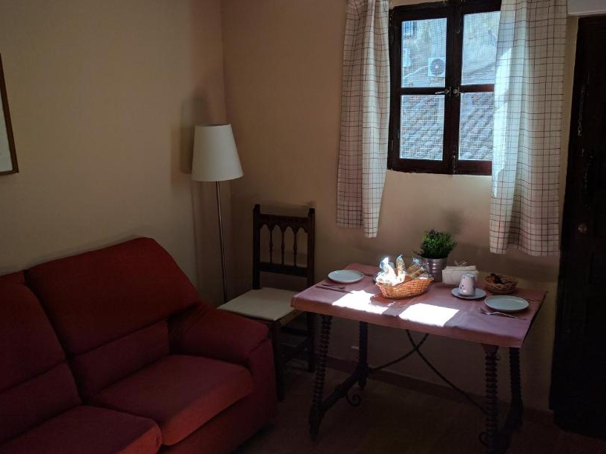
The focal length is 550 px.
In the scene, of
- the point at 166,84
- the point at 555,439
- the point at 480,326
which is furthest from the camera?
the point at 166,84

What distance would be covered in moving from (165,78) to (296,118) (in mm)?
832

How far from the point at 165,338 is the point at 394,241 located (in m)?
1.42

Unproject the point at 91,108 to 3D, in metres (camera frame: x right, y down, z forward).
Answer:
(-1.13, -0.64, 3.00)

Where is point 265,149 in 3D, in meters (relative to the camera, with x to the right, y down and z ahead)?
(-0.25, -0.52, 3.72)

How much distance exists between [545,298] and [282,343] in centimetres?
175

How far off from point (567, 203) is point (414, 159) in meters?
0.84

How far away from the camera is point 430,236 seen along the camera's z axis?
297 centimetres

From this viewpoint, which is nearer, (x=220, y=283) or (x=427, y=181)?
(x=427, y=181)

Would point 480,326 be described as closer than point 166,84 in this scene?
Yes

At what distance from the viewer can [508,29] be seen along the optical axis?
2634 millimetres

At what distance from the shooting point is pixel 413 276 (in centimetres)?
275

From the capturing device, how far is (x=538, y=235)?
8.86 feet

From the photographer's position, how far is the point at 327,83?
3.38 m

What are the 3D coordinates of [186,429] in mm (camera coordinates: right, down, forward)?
(-496, 864, 2379)

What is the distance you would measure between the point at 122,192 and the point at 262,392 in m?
1.38

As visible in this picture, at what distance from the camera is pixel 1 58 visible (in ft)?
8.44

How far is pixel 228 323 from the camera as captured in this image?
2.94 meters

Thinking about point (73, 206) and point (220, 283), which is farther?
point (220, 283)

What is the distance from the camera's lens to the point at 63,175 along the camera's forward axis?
290 centimetres

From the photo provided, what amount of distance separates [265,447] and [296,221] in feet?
4.53

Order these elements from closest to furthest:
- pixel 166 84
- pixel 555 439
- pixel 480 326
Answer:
pixel 480 326 → pixel 555 439 → pixel 166 84

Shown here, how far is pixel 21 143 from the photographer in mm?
2705
